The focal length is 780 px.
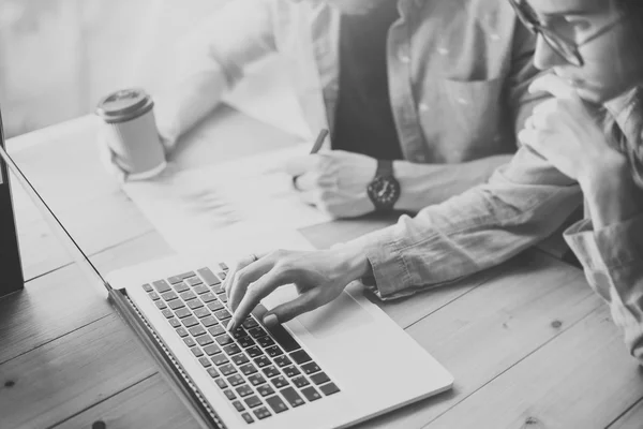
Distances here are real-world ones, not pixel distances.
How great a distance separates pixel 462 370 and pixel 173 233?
1.46 ft

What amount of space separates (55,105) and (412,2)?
0.81m

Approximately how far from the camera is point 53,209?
1104 millimetres

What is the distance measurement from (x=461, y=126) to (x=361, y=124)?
187 mm

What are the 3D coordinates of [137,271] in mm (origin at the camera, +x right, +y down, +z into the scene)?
(-222, 69, 948)

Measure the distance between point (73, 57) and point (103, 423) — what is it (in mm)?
1002

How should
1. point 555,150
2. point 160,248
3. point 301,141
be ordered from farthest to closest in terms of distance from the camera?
point 301,141
point 160,248
point 555,150

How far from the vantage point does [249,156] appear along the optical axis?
1.22 m

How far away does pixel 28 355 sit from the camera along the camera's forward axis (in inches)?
32.1

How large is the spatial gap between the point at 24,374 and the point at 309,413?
30cm

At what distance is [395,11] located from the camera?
118cm

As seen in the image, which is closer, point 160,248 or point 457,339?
point 457,339

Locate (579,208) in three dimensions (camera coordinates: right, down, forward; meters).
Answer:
(0.32, -0.01, 0.98)

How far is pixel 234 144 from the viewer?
1.25 metres

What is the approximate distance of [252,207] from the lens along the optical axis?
3.61 feet

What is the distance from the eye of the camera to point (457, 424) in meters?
0.72

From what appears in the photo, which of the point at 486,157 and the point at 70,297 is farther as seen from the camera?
the point at 486,157

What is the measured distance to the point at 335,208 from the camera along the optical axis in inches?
42.4

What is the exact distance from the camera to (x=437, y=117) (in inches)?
45.1

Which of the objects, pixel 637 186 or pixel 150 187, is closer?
pixel 637 186

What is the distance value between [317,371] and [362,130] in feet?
1.85

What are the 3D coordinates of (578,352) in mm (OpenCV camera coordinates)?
(264, 142, 807)

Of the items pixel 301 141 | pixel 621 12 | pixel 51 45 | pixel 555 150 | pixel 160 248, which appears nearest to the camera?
pixel 621 12
